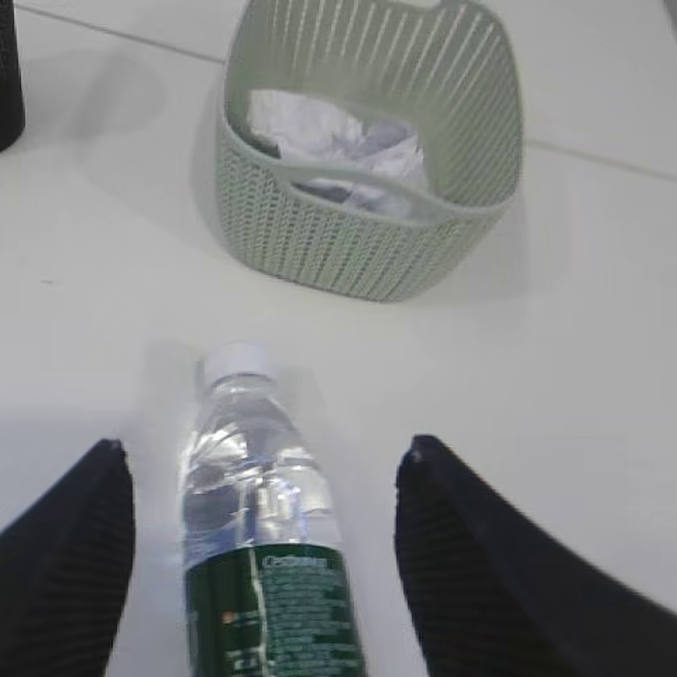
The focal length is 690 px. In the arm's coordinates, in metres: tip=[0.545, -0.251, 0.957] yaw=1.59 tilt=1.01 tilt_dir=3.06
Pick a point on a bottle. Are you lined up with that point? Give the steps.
Bottle: at (268, 598)
Spot straight below the gripper: (185, 610)
Gap right in the picture ≈ 0.025 m
Gap up in the picture ≈ 0.001 m
Picture right, in the arm's axes = (cos(yaw), sin(yaw)) = (cos(1.59), sin(1.59)) = (-0.019, 1.000)
Picture up, in the arm's axes = (-sin(yaw), cos(yaw)) = (-1.000, -0.019)
Move = gap right × picture right + gap up × picture up = 0.025 × (-0.019, 1.000) + 0.001 × (-1.000, -0.019) = (-0.001, 0.025) m
Goal = tip + move = (0.545, -0.251) + (-0.001, 0.025) = (0.544, -0.226) m
Length of the move = √((-0.001)² + 0.025²) = 0.025 m
Lined up (within 0.02 m)? 0.025 ≥ 0.02, so no
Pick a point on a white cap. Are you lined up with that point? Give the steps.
White cap: at (236, 358)
Spot straight below the gripper: (185, 610)
Gap right in the picture ≈ 0.017 m
Gap up in the picture ≈ 0.102 m
Picture right, in the arm's axes = (cos(yaw), sin(yaw)) = (cos(1.59), sin(1.59)) = (-0.019, 1.000)
Picture up, in the arm's axes = (-sin(yaw), cos(yaw)) = (-1.000, -0.019)
Move = gap right × picture right + gap up × picture up = 0.017 × (-0.019, 1.000) + 0.102 × (-1.000, -0.019) = (-0.102, 0.015) m
Goal = tip + move = (0.545, -0.251) + (-0.102, 0.015) = (0.443, -0.236) m
Length of the move = √((-0.102)² + 0.015²) = 0.103 m
Lined up (within 0.02 m)? 0.103 ≥ 0.02, so no
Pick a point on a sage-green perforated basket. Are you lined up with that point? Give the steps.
Sage-green perforated basket: at (433, 69)
Spot straight below the gripper: (185, 610)
Gap right in the picture ≈ 0.150 m
Gap up in the picture ≈ 0.341 m
Picture right, in the arm's axes = (cos(yaw), sin(yaw)) = (cos(1.59), sin(1.59)) = (-0.019, 1.000)
Picture up, in the arm's axes = (-sin(yaw), cos(yaw)) = (-1.000, -0.019)
Move = gap right × picture right + gap up × picture up = 0.150 × (-0.019, 1.000) + 0.341 × (-1.000, -0.019) = (-0.344, 0.144) m
Goal = tip + move = (0.545, -0.251) + (-0.344, 0.144) = (0.201, -0.107) m
Length of the move = √((-0.344)² + 0.144²) = 0.373 m
Lined up (within 0.02 m)? 0.373 ≥ 0.02, so no
